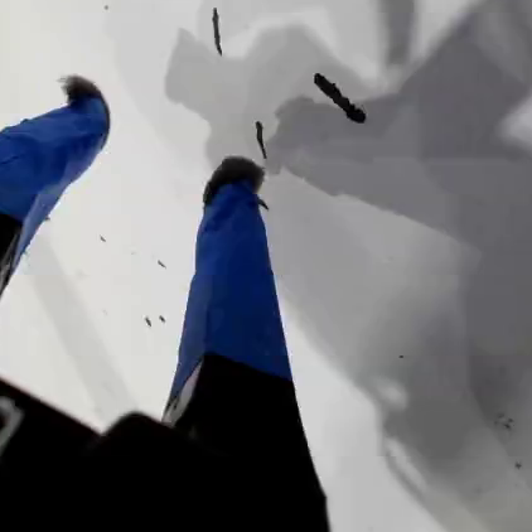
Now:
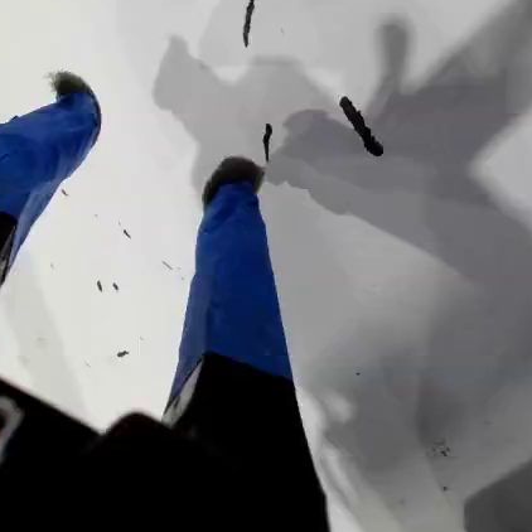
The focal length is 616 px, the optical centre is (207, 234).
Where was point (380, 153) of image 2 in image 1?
[362, 119]
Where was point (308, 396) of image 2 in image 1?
[356, 387]
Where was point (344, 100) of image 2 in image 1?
[317, 76]
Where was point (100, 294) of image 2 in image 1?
[149, 329]
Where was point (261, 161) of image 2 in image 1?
[260, 160]
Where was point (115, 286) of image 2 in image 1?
[161, 319]
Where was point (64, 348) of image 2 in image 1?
[130, 390]
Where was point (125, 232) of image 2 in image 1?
[160, 263]
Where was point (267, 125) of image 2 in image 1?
[257, 122]
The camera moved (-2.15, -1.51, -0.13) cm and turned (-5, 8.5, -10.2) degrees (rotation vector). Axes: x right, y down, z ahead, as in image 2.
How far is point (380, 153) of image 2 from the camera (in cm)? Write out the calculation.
Match in image 1: (362, 119)
Lens distortion: small
Corrected for the turn = (362, 119) rotated by (5, -8.5, 10.2) degrees = (292, 88)
Shift in x = 292 − 380 = -88 px
Pixels from centre = 292 − 207 = 85 px
Depth = (focal length × move right − pixels from centre × move ahead) ÷ shift = (616 × (-2.15) − 85 × (-0.13)) ÷ (-88) = (-1324.4 − (-11.05)) ÷ (-88) = -1313.35 ÷ (-88) = 14.9 cm
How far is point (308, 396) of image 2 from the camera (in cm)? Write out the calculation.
Match in image 1: (356, 387)
Lens distortion: small
Corrected for the turn = (356, 387) rotated by (5, -8.5, 10.2) degrees = (237, 344)
Shift in x = 237 − 308 = -71 px
Pixels from centre = 237 − 207 = 30 px
Depth = (focal length × move right − pixels from centre × move ahead) ÷ shift = (616 × (-2.15) − 30 × (-0.13)) ÷ (-71) = (-1324.4 − (-3.9)) ÷ (-71) = -1320.5 ÷ (-71) = 18.6 cm
